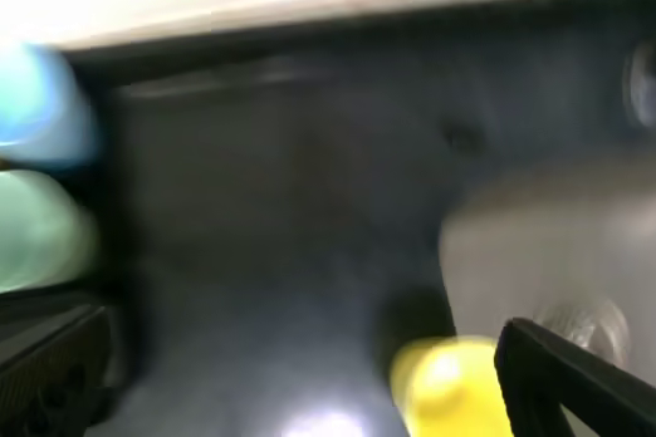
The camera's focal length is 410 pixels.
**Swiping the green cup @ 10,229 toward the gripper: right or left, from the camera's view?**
Right

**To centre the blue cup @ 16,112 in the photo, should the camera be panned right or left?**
Left

